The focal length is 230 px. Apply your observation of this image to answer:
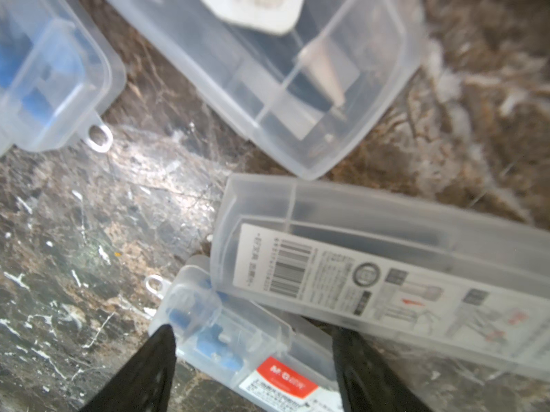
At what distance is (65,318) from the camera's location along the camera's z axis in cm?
12.6

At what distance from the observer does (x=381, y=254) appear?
7.3cm

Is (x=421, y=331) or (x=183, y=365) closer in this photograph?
(x=421, y=331)

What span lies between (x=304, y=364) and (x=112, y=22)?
12.9cm

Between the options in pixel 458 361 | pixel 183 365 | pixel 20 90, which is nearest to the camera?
pixel 20 90

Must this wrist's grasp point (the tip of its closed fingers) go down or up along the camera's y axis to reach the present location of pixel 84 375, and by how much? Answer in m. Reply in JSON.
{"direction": "down", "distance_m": 0.059}

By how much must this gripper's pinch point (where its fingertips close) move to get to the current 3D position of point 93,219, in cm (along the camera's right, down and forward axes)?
(-7.3, -4.5, 0.2)

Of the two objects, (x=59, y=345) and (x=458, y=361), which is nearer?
(x=458, y=361)

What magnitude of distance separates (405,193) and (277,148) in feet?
0.152

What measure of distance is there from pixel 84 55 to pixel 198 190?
0.163 feet

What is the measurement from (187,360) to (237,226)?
2.66 inches

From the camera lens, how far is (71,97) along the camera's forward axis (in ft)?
0.203

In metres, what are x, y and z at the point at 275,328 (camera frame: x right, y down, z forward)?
(0.000, 0.043, 0.088)

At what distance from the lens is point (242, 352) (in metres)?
0.091

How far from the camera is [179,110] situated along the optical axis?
7.6cm

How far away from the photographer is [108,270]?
0.108m

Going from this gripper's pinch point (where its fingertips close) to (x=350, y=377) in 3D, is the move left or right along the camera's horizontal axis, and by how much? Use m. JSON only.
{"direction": "right", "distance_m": 0.034}

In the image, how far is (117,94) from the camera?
0.074m

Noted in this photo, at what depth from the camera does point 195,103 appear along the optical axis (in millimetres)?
75

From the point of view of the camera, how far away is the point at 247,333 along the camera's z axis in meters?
0.088

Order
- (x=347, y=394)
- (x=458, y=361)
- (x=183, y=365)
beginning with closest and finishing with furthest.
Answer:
(x=347, y=394) < (x=458, y=361) < (x=183, y=365)

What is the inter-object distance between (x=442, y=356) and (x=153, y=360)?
11.8cm

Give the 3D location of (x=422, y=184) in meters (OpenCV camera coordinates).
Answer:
(0.047, -0.006, 0.080)

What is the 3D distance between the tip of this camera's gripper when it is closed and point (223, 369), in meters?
0.019

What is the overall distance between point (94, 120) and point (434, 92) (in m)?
0.106

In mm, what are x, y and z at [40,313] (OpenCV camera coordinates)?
(-143, 61, 127)

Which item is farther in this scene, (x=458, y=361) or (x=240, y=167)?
(x=458, y=361)
